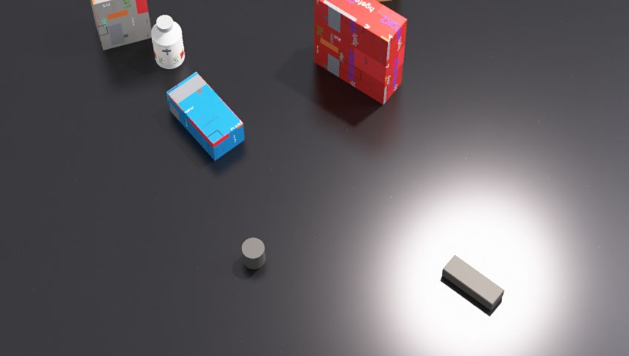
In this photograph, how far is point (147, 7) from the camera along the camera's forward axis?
2.947 metres

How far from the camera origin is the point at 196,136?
2915 millimetres

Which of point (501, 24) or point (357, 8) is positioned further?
point (501, 24)

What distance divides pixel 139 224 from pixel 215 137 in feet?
0.675

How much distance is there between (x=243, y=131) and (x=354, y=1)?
0.316 metres

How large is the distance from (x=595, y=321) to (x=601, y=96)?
454 millimetres

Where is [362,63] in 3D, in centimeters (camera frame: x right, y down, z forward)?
(8.7, -20.8, 289.6)

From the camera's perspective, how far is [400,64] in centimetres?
292.0

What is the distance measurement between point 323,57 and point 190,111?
275 millimetres

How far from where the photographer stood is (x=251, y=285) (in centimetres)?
280.1

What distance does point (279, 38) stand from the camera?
303.8 cm

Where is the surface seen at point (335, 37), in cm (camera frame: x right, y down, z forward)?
(3.8, -25.4, 288.4)

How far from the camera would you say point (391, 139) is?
2.935m

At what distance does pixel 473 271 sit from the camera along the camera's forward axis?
9.129 feet

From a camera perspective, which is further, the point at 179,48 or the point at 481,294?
the point at 179,48

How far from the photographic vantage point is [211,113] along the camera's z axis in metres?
2.888
